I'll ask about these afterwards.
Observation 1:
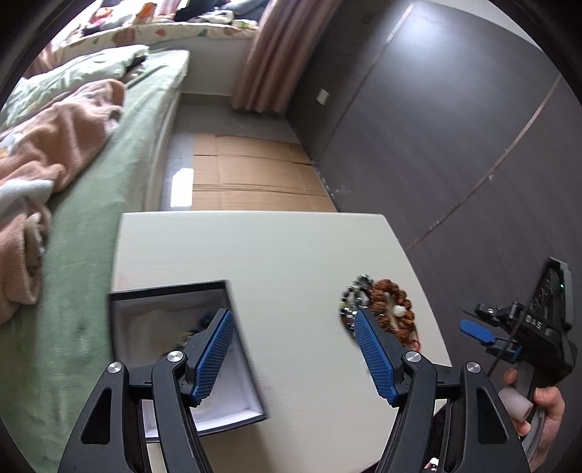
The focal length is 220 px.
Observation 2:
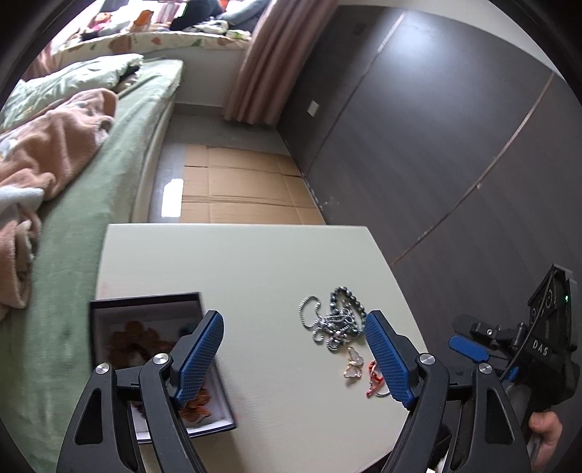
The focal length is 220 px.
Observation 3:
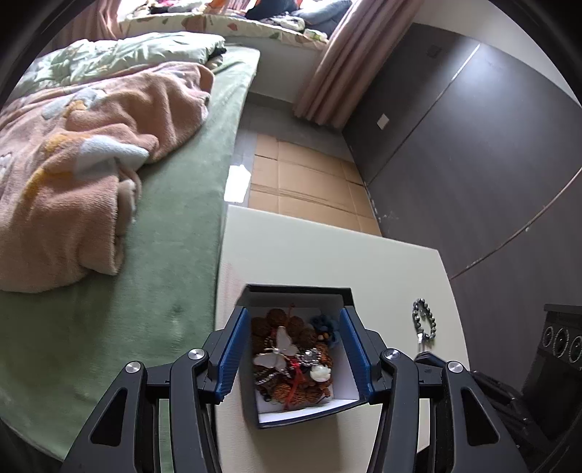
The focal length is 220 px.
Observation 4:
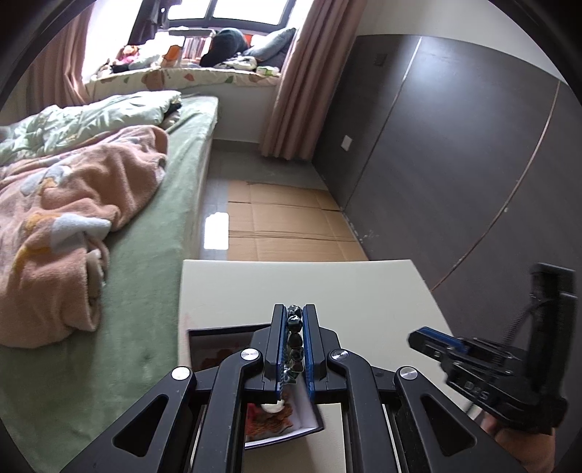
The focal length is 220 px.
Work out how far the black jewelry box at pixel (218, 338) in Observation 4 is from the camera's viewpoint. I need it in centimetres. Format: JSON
{"value_cm": 19.8}
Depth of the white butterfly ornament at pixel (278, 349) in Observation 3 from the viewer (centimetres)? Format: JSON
{"value_cm": 18.1}
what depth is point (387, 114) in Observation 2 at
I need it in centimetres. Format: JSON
{"value_cm": 72.7}
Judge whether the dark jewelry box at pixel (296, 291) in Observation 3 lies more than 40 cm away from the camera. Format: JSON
{"value": false}
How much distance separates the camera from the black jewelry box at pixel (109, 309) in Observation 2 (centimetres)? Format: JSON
{"value_cm": 13.7}
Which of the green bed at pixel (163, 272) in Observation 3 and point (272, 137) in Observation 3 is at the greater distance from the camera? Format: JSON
{"value": "point (272, 137) in Observation 3"}
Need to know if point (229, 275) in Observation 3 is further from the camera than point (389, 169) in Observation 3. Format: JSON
{"value": false}
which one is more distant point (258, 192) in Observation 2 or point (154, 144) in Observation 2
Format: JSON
{"value": "point (258, 192) in Observation 2"}
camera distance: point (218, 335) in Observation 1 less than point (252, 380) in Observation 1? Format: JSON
{"value": true}
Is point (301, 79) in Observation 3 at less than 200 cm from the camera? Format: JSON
{"value": true}
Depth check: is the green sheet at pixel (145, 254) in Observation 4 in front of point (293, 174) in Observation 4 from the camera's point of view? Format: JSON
{"value": true}
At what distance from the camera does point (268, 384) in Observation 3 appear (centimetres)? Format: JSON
{"value_cm": 17.5}
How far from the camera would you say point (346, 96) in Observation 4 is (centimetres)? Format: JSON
{"value_cm": 125.3}
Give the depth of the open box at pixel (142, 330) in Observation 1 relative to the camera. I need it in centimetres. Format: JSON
{"value_cm": 14.9}
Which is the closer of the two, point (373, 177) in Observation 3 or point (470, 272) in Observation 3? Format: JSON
{"value": "point (470, 272) in Observation 3"}
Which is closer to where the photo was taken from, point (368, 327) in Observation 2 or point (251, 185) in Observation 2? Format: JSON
{"value": "point (368, 327) in Observation 2"}
